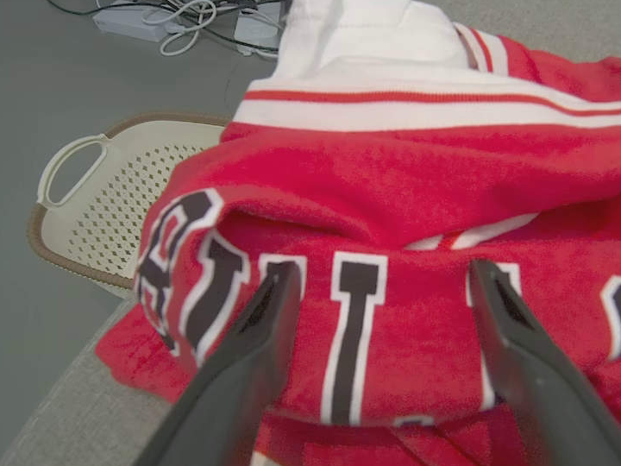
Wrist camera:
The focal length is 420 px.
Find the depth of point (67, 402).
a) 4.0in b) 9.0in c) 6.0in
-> c
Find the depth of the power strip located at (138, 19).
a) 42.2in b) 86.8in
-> a
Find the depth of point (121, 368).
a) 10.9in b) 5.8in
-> b
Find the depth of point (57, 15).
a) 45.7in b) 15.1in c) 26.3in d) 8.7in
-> a
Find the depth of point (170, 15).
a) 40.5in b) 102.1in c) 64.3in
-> a
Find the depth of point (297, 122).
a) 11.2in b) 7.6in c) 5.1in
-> c
